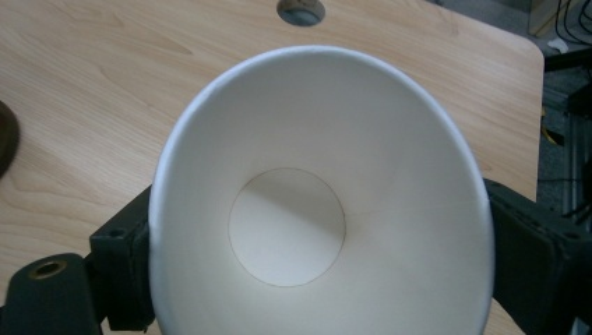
1. the camera and the spot at <272, 45> less than 60 cm apart?
Yes.
2. How far does the camera sit from the spot at <205, 78> in centimeters? No need to be exact.
26 cm.
3. What's the z-distance of the spot at <447, 232> from the camera in centimeters? No need to be exact.
8 cm.
4. depth from camera for the spot at <447, 50>
I need it in centimeters. No need to be exact.
30 cm.
5. Tell me: the spot at <78, 215> or the spot at <567, 154>, which is nearer the camera?
The spot at <78, 215>.
6. What is the distance between the camera and the spot at <467, 117> in centimeters? No need to be exact.
26 cm.
7. what is distance between the spot at <447, 232> and the spot at <272, 45>
I need it in centimeters. No need to be exact.
24 cm.
